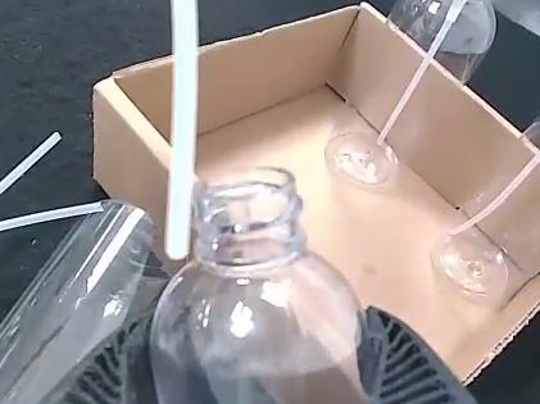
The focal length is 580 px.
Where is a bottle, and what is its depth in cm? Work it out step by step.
Position in the image: (257, 337)
Opposite edges: (151, 355), (358, 355)
Apparent size = 358 - 151 = 207 px
Actual size: about 3.8 cm
Depth = focal length * actual size / apparent size = 580 * 3.8 / 207 = 10.6 cm
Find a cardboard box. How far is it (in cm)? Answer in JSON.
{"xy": [280, 86], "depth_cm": 28.7}
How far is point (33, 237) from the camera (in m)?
0.214
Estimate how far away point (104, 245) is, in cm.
19.3
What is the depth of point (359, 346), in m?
0.108
